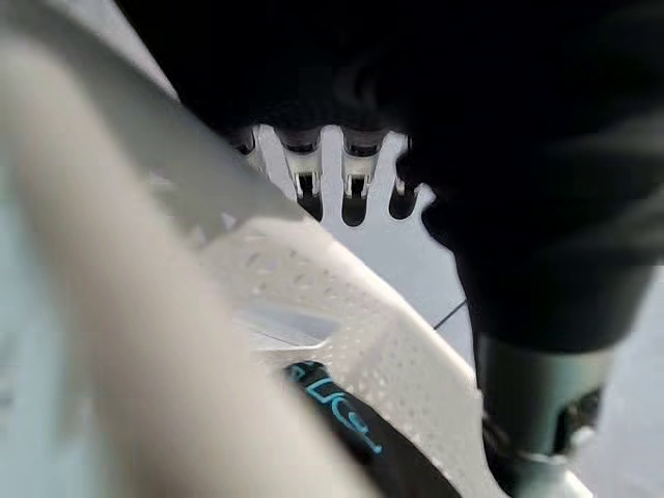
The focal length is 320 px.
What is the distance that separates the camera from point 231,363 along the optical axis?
0.265 feet

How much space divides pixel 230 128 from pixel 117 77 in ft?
0.104

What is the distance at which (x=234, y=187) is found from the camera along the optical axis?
0.364ft

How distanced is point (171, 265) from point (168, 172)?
33 millimetres

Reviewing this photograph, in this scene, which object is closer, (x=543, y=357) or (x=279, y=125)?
(x=543, y=357)

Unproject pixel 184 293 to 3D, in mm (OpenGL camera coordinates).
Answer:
(-39, -6, -82)

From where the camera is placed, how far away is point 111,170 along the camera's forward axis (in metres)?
0.084

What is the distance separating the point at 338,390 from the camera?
0.586 feet

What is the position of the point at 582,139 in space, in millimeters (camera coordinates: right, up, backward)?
(37, 20, -50)

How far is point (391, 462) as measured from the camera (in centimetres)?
16.8

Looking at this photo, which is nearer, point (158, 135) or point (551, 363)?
point (551, 363)

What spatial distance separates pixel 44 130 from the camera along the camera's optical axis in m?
0.078

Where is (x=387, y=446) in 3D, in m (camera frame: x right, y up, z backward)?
(0.026, -0.097, -0.177)

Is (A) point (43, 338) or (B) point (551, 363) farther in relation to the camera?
(A) point (43, 338)

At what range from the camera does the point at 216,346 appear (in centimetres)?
8.0

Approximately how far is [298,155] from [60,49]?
0.092 meters

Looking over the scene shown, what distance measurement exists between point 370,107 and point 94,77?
0.248 ft

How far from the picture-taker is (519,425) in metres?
0.075

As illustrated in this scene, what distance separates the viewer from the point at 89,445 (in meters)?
0.080

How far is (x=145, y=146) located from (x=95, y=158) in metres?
0.013
